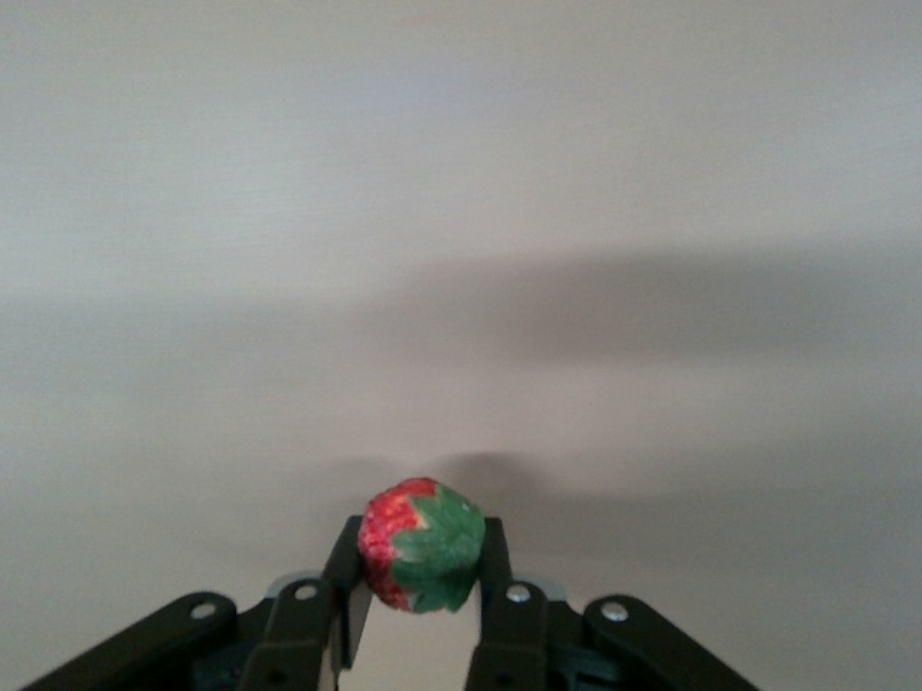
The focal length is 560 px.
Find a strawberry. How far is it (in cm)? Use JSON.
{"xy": [421, 533], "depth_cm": 13.0}
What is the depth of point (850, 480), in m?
0.161
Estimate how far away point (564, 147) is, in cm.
15.5
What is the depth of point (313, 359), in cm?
17.6
